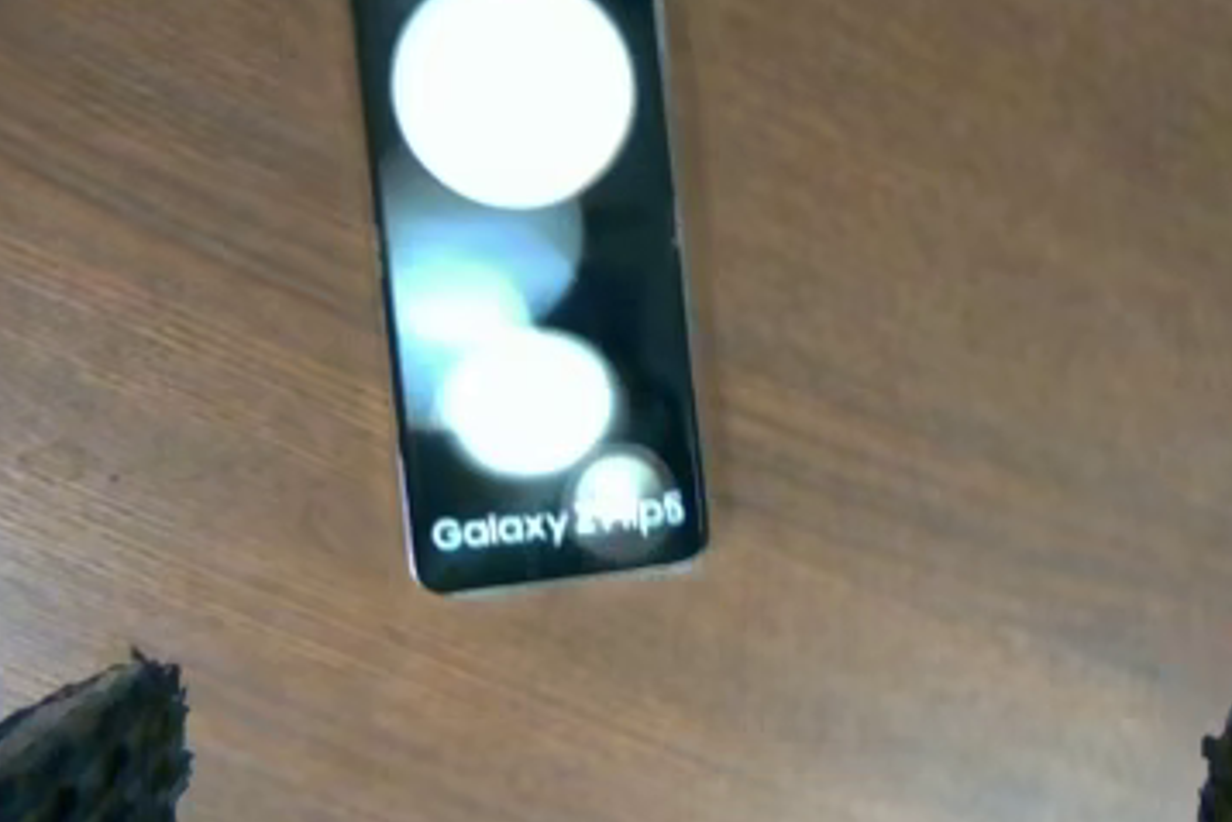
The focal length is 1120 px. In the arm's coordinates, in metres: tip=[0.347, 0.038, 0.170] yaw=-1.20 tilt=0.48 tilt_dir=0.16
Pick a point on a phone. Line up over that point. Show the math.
Phone: at (507, 32)
Spot straight below the gripper: (637, 500)
Gap right in the picture: about -0.032 m
Gap up in the picture: about 0.112 m
Picture right, in the arm's axes = (cos(yaw), sin(yaw)) = (cos(-1.20), sin(-1.20)) = (0.362, -0.932)
Picture up, in the arm's axes = (-sin(yaw), cos(yaw)) = (0.932, 0.362)
Move = gap right * picture right + gap up * picture up = -0.032 * (0.362, -0.932) + 0.112 * (0.932, 0.362) = (0.093, 0.070) m
New position = tip + move = (0.347, 0.038) + (0.093, 0.070) = (0.440, 0.108) m
Distance to move = sqrt(0.093^2 + 0.070^2) = 0.116 m
Lined up before the move (within 0.02 m)? 0.116 >= 0.02, so no
